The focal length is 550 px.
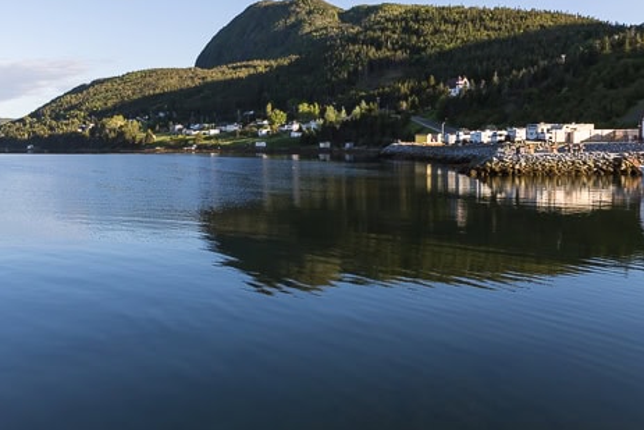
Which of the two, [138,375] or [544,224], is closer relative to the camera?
[138,375]

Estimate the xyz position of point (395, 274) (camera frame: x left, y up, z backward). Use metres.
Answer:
(-3.02, -2.47, -23.18)

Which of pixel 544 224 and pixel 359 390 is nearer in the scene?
pixel 359 390

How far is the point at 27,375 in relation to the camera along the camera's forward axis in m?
12.9

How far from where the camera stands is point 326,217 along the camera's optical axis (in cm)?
4010

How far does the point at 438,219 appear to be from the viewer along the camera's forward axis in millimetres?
39223

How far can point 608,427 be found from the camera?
439 inches

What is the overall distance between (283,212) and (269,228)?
317 inches

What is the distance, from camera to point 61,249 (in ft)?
91.5

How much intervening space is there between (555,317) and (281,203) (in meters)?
32.5

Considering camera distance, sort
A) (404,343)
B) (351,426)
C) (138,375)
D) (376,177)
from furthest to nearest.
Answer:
(376,177), (404,343), (138,375), (351,426)

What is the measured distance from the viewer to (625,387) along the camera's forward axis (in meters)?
13.1

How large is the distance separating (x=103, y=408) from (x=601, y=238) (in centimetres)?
2913

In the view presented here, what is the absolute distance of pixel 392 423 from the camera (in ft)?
35.9

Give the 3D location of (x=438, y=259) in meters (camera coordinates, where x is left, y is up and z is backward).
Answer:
(-5.44, -2.07, -26.33)

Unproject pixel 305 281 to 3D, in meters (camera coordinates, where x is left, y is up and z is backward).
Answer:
(0.70, -2.65, -22.01)

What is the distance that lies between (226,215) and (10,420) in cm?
3053

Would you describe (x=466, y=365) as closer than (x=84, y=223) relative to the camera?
Yes

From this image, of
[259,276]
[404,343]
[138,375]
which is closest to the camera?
[138,375]

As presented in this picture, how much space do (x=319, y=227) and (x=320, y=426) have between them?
25.2m

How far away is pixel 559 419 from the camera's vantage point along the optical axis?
37.4 ft

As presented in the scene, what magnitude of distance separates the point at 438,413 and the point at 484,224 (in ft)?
87.5

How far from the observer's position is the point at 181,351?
14.5m
